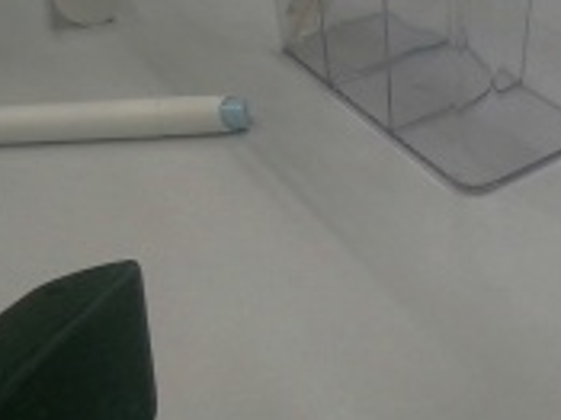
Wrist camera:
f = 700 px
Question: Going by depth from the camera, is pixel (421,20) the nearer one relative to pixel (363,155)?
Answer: yes

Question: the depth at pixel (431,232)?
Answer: approximately 19.7 centimeters

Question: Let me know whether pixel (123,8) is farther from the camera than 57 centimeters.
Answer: no

